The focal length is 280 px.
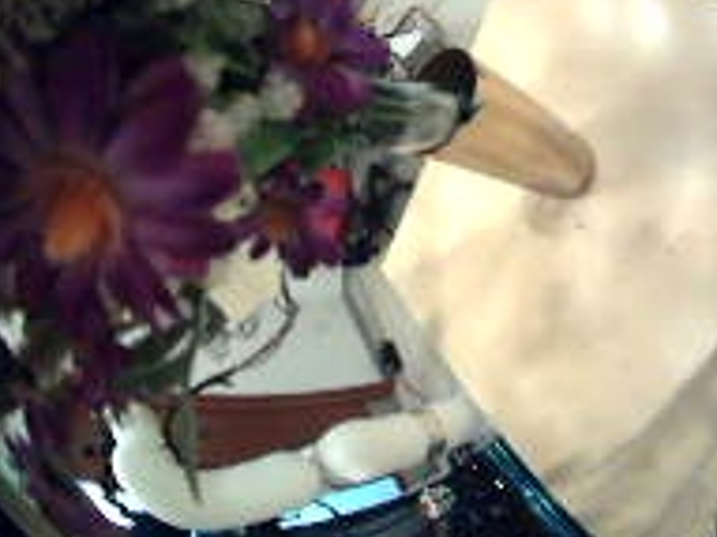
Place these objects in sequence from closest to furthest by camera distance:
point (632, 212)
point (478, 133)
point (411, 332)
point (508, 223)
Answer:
1. point (478, 133)
2. point (632, 212)
3. point (508, 223)
4. point (411, 332)

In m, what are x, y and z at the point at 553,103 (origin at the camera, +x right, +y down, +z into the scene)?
(0.323, -0.250, 0.337)

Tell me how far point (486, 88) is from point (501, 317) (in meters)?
0.397

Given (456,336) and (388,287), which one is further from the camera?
(388,287)

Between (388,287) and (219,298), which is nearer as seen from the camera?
(219,298)

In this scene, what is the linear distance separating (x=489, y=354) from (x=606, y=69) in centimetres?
51.6

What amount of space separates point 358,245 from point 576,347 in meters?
2.016

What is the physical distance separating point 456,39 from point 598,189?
1753 mm

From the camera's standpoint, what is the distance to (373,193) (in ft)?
7.213

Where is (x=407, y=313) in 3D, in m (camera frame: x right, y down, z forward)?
(0.301, 0.292, 1.815)

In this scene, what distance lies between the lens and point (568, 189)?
0.992 feet

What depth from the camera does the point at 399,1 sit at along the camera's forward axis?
192.6 cm

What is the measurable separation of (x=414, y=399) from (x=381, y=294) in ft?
2.449

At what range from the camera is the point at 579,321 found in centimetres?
34.0

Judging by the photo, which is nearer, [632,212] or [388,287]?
[632,212]

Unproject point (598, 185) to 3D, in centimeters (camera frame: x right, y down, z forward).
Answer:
(33.6, -9.1, 29.8)

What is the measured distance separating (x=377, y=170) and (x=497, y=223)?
185.7 centimetres

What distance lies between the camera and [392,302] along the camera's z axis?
6.440 ft

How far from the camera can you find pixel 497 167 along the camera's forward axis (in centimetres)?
24.8

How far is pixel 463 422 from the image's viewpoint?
0.493 m

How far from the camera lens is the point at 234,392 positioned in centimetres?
164.7

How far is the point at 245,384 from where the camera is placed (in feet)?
5.651

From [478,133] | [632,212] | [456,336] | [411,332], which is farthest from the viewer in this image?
[411,332]
